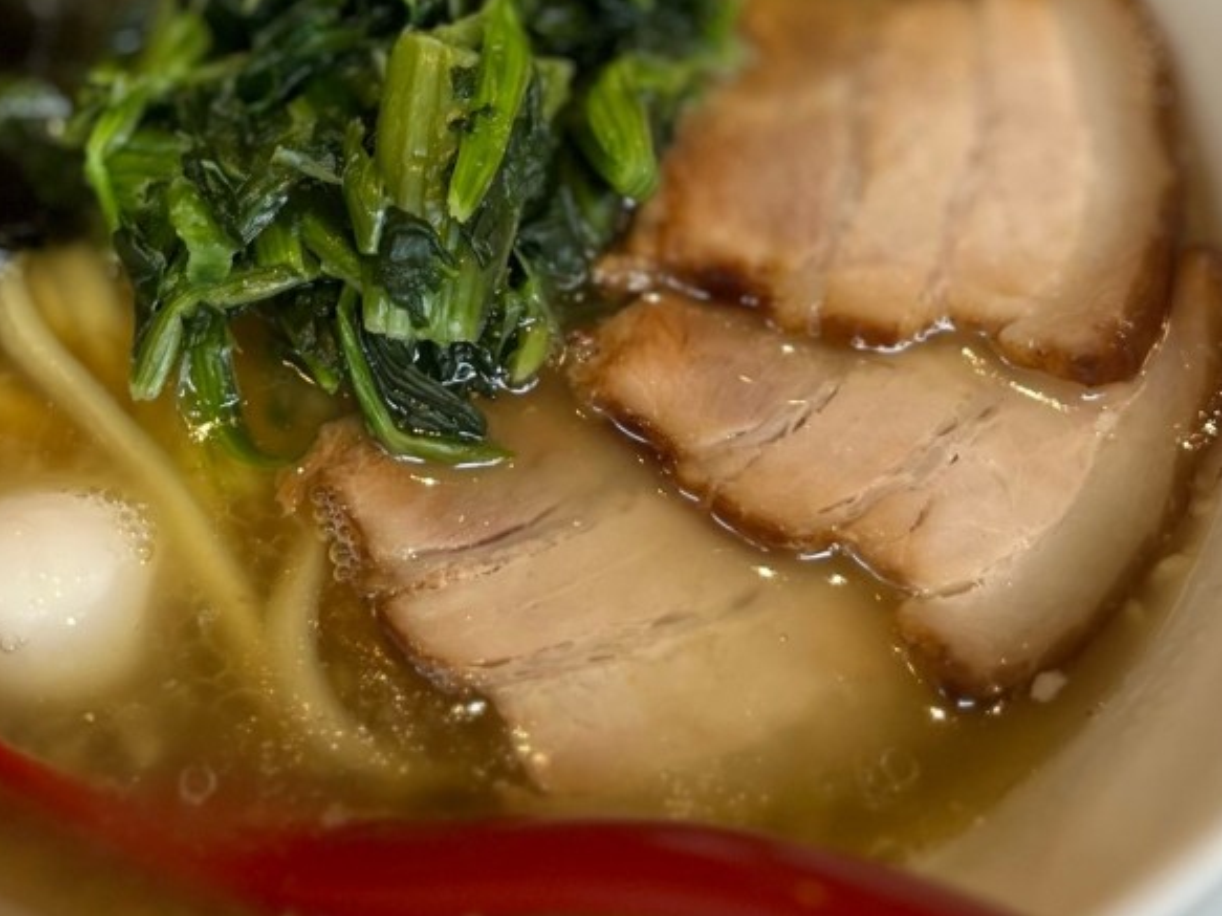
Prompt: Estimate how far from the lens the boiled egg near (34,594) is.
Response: Judging by eye, the boiled egg near (34,594) is 28.8 centimetres from the camera.

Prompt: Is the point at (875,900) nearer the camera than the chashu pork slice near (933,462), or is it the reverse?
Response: Between the chashu pork slice near (933,462) and the point at (875,900), the nearer to the camera turns out to be the point at (875,900).

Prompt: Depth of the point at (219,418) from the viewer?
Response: The estimated depth of the point at (219,418) from the camera is 30.4 centimetres.

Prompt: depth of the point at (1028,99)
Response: From the lens, the point at (1028,99) is about 32.3 centimetres away.

